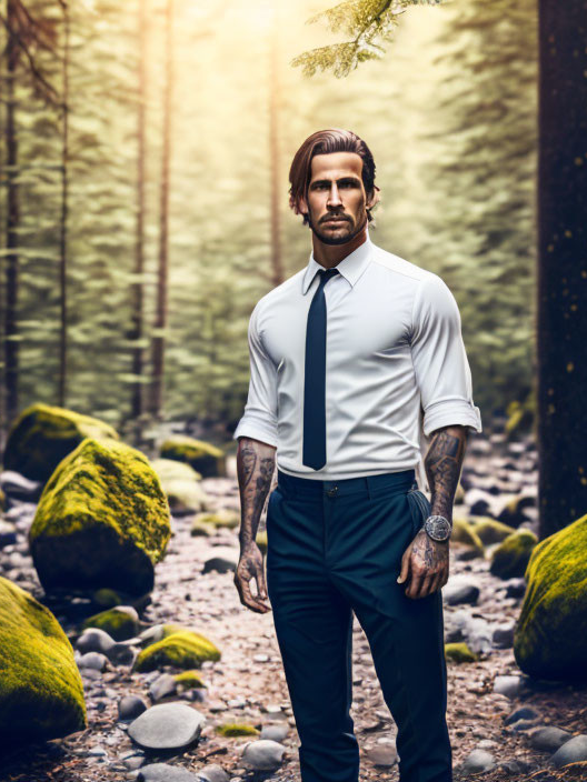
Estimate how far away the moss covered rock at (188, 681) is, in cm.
640.2
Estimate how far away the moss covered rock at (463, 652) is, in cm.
698.8
